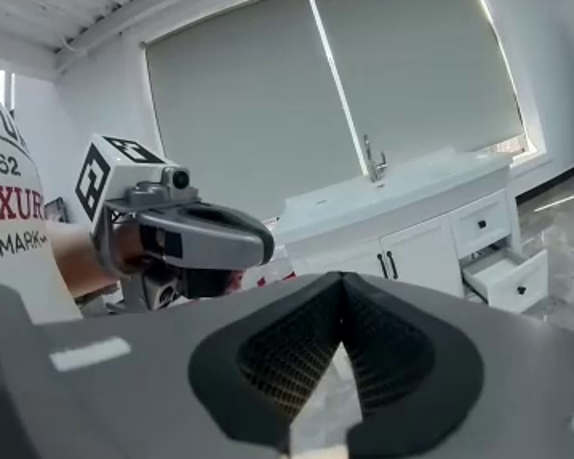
Operator: Please compare point [151, 23] and point [523, 77] and say which is nearer to the camera.
Robot: The nearer one is point [523, 77].
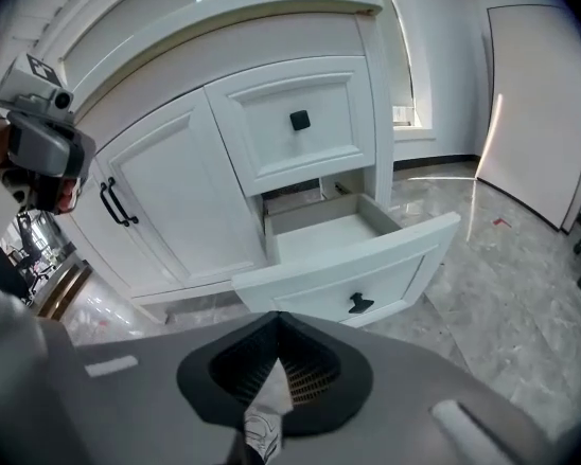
Operator: Please compare point [433, 211] and point [385, 107] and say which is nearer to the camera.
Robot: The nearer one is point [385, 107].
